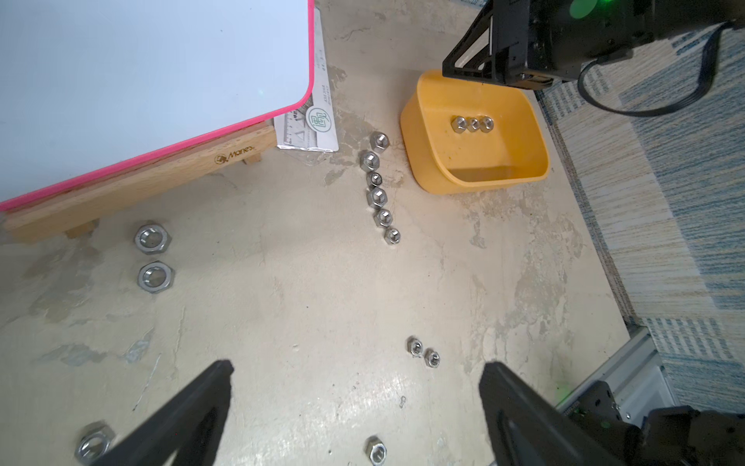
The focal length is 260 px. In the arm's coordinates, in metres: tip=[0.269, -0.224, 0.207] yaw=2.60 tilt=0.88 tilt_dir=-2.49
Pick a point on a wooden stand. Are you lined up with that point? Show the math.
Wooden stand: pixel (68, 212)
Spot straight below the gripper: (285, 341)
Gap right in the image ≈ -0.159 m
Gap up in the image ≈ 0.083 m
Image right, in the arm's axes = (cos(yaw), sin(yaw)) = (cos(2.60), sin(2.60)) = (-0.857, 0.516)
Image up, in the arm's axes = (-sin(yaw), cos(yaw)) = (-0.516, -0.857)
Move = gap right * image right + gap up * image up = -0.159 * (-0.857, 0.516) + 0.083 * (-0.516, -0.857) = (0.093, -0.153) m
New position = tip + move = (0.269, -0.224) + (0.093, -0.153) = (0.362, -0.377) m
Distance to move = sqrt(0.093^2 + (-0.153)^2) = 0.179 m
Lined up (within 0.02 m)? 0.179 >= 0.02, so no
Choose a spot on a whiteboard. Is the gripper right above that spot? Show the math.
Whiteboard: pixel (125, 78)
Spot straight below the gripper: (285, 341)
Gap right in the image ≈ -0.130 m
Gap up in the image ≈ 0.156 m
Image right, in the arm's axes = (cos(yaw), sin(yaw)) = (cos(2.60), sin(2.60)) = (-0.857, 0.516)
Image up, in the arm's axes = (-sin(yaw), cos(yaw)) = (-0.516, -0.857)
Move = gap right * image right + gap up * image up = -0.130 * (-0.857, 0.516) + 0.156 * (-0.516, -0.857) = (0.031, -0.201) m
New position = tip + move = (0.269, -0.224) + (0.031, -0.201) = (0.300, -0.425) m
Distance to move = sqrt(0.031^2 + (-0.201)^2) = 0.203 m
Lined up (within 0.02 m)? 0.203 >= 0.02, so no
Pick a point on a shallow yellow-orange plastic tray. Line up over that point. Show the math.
Shallow yellow-orange plastic tray: pixel (479, 160)
Spot straight below the gripper: (285, 341)
Gap right in the image ≈ 0.291 m
Gap up in the image ≈ 0.258 m
Image right, in the arm's axes = (cos(yaw), sin(yaw)) = (cos(2.60), sin(2.60)) = (-0.857, 0.516)
Image up, in the arm's axes = (-sin(yaw), cos(yaw)) = (-0.516, -0.857)
Move = gap right * image right + gap up * image up = 0.291 * (-0.857, 0.516) + 0.258 * (-0.516, -0.857) = (-0.383, -0.071) m
New position = tip + move = (0.269, -0.224) + (-0.383, -0.071) = (-0.114, -0.295) m
Distance to move = sqrt((-0.383)^2 + (-0.071)^2) = 0.390 m
Lined up already (within 0.02 m)? 0.390 >= 0.02, so no
